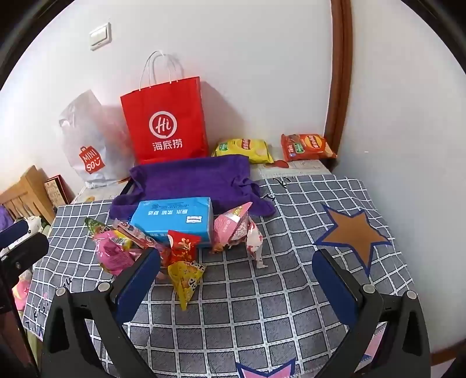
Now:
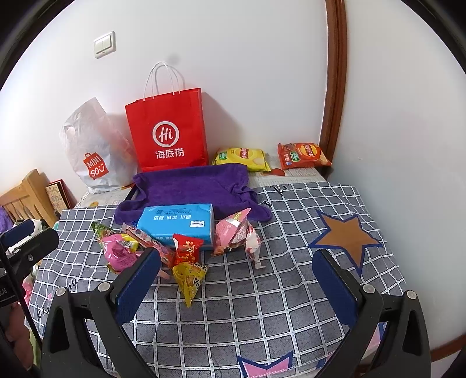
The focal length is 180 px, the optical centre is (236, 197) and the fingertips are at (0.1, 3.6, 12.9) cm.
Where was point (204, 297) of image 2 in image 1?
[201, 300]
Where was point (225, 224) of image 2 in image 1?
[224, 220]
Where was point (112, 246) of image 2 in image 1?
[105, 244]
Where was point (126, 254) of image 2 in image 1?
[119, 253]
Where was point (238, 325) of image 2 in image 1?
[238, 330]
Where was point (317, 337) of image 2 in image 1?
[321, 343]
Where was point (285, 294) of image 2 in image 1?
[288, 297]
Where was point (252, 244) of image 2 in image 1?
[254, 242]
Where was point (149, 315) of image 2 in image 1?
[143, 317]
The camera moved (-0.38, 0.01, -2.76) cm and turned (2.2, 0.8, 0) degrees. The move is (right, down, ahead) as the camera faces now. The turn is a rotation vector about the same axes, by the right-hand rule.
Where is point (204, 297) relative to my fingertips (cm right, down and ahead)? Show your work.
Same point in image 1: (201, 300)
Lens distortion: large, but it has little effect on this depth
Without the rotation = (201, 300) rotated by (-2.2, -0.8, 0) degrees = (198, 310)
Disparity in y = 310 - 297 = 13 px
Pixels from centre = 310 - 197 = 113 px
Depth = (focal length × move down - pixels from centre × move ahead) / disparity = (180 × 0.01 - 113 × (-2.76)) / 13 = (1.8 - (-311.88)) / 13 = 313.68 / 13 = 24.1 cm
Right of the camera ≈ -4.9 cm
Down from the camera ≈ 15.3 cm
From the fingertips = (right, down, depth) - fingertips = (-4.9, 15.3, 24.1) - (0.1, 3.6, 12.9) = (-5.0, 11.7, 11.2) cm
Between the fingers? no
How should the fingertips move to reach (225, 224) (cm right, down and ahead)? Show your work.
Same point in image 1: (224, 220)
Lens distortion: small
Without the rotation = (224, 220) rotated by (-2.2, -0.8, 0) degrees = (221, 227)
Disparity in x = 221 - 225 = -4 px, too small to triangulate
Estimated depth ≈ 31.2 cm
Right of the camera = (x - centre x) × depth / focal length = (225 - 236) × 31.2 / 180 = -1.9 cm
Down from the camera = (y - centre y) × depth / focal length = (224 - 197) × 31.2 / 180 = 4.7 cm
From the fingertips = (right, down, depth) - fingertips = (-1.9, 4.7, 31.2) - (0.1, 3.6, 12.9) = (-2.0, 1.1, 18.3) cm
Between the fingers? no
